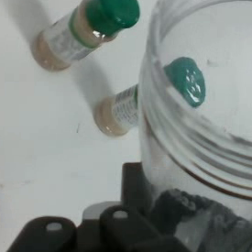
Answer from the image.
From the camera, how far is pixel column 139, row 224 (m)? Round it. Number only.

0.14

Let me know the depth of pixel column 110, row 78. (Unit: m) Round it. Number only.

0.52

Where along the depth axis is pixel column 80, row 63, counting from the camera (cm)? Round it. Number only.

50

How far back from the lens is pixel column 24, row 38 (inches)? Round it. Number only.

18

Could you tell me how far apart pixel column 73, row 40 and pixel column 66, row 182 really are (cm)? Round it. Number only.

12

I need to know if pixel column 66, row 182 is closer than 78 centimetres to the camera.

yes

